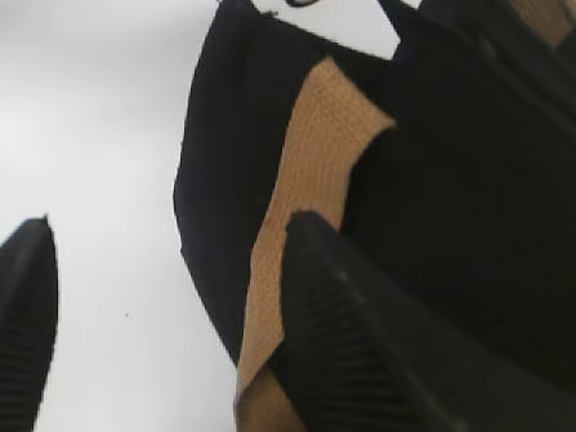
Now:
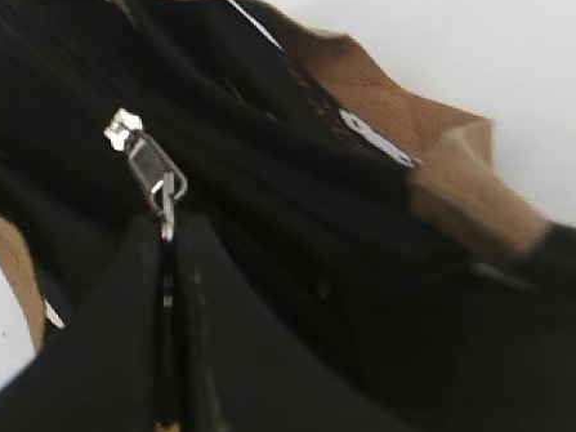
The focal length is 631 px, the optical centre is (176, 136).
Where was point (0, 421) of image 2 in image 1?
on the gripper
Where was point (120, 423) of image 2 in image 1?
on the gripper
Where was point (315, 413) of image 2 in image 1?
on the gripper
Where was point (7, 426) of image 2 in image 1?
on the gripper
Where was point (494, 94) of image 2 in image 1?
out of view
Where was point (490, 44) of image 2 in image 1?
out of view
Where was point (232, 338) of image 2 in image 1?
on the gripper
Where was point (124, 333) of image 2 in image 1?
on the gripper
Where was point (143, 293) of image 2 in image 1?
on the gripper
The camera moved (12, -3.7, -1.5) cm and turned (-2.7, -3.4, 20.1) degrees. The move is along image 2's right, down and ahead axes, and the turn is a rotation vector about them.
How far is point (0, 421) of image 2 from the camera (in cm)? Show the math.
Same point in image 1: it moves with the camera, so can't triangulate
Depth: about 6.1 cm
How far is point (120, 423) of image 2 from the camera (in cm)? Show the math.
Same point in image 1: it moves with the camera, so can't triangulate
Depth: about 6.0 cm
